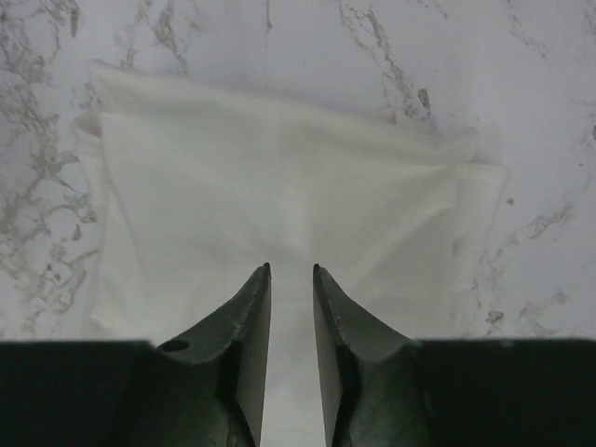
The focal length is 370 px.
### Depth estimate for the spot at x=372, y=171, please.
around 252 mm

### Depth estimate for the spot at x=438, y=412, please.
around 34 mm

### Depth estimate for the spot at x=197, y=68, please.
around 252 mm

### Depth estimate for the spot at x=109, y=125, please.
around 214 mm

### Depth estimate for the spot at x=401, y=193, please.
around 253 mm

### Depth estimate for the spot at x=342, y=260, please.
around 251 mm

### Camera distance of the spot at x=524, y=53?
around 260 mm

